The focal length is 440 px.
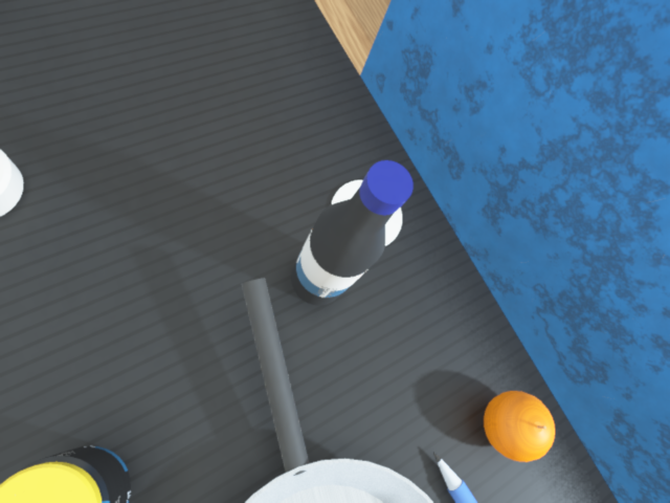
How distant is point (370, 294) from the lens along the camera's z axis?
1.615 feet

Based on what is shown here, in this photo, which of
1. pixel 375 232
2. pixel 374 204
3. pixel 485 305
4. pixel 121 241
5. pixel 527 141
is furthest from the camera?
pixel 527 141

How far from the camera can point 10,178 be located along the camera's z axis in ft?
1.360

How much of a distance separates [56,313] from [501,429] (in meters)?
0.441

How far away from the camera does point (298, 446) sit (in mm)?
382

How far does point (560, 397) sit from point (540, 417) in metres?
0.680

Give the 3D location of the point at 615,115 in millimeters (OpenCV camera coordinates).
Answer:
(414, -200, 650)

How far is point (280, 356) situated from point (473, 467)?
0.244 metres

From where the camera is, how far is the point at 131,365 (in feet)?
1.361

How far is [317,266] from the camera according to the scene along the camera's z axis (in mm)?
371

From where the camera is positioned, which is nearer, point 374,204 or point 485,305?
point 374,204

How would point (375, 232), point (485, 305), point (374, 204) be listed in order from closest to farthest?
point (374, 204) < point (375, 232) < point (485, 305)

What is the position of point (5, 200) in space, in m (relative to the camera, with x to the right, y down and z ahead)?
(-0.312, -0.048, 0.417)

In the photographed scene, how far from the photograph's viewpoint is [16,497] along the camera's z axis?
0.284 meters

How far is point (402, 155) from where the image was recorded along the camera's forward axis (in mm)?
562

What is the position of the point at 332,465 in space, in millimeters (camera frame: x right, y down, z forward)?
(-2, 190, 389)

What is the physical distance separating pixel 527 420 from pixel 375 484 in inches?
6.21

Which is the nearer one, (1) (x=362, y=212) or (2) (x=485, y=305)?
(1) (x=362, y=212)

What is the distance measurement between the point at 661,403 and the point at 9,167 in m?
1.019

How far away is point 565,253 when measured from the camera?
82.8 cm

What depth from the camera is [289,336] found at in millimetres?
457

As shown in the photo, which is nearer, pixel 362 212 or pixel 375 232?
pixel 362 212

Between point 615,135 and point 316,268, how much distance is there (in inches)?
21.85
